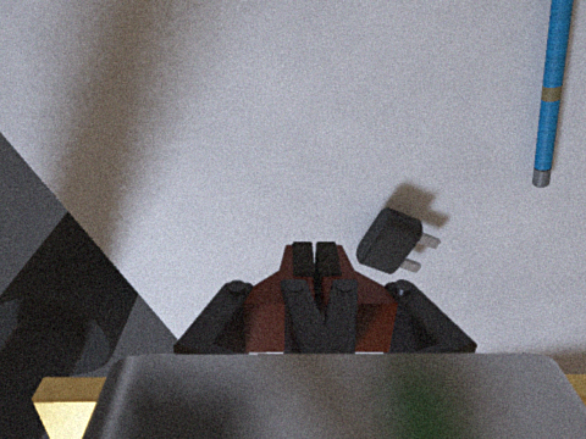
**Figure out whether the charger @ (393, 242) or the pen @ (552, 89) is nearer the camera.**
pen

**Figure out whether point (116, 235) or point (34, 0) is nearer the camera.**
point (34, 0)

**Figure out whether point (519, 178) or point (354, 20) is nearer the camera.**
point (354, 20)

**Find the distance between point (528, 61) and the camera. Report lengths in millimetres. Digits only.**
224

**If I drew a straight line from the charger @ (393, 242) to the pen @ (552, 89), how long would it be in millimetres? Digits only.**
115

